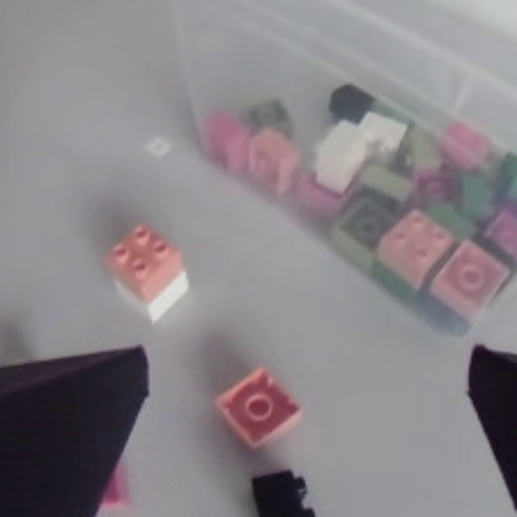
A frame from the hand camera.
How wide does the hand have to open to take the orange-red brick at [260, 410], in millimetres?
Maybe 33 millimetres.
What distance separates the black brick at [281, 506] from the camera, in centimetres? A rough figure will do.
Somewhere near 21 centimetres.
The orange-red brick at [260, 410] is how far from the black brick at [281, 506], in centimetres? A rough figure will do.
Best guess: 5 centimetres.
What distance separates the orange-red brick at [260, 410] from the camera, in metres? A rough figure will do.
Its depth is about 0.25 metres.
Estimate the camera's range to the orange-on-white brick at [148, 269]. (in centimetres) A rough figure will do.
Its depth is about 27 centimetres.
